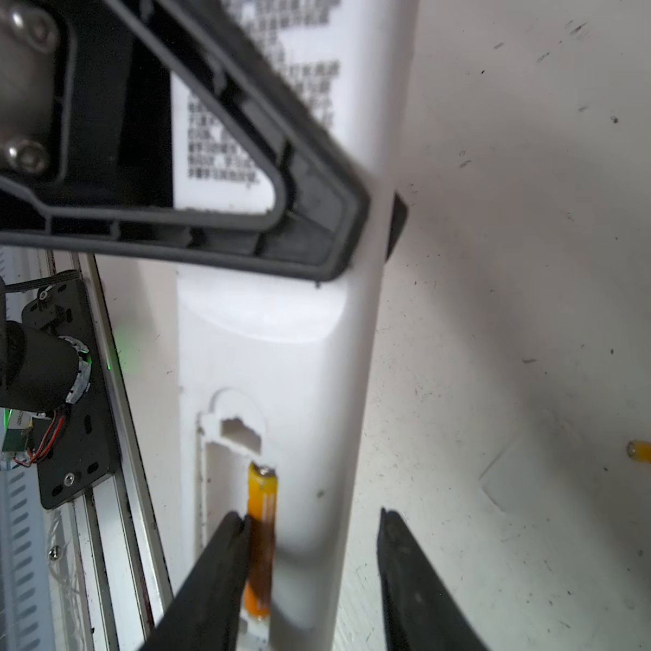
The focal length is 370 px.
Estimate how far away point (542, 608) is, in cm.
19.8
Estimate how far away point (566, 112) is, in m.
0.290
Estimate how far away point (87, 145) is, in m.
0.076
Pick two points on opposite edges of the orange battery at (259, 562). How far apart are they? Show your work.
Actual size ≈ 4.0 cm
Edge pixels: (257, 617), (263, 466)
Apparent size = √((263 - 257)² + (617 - 466)²) = 151 px
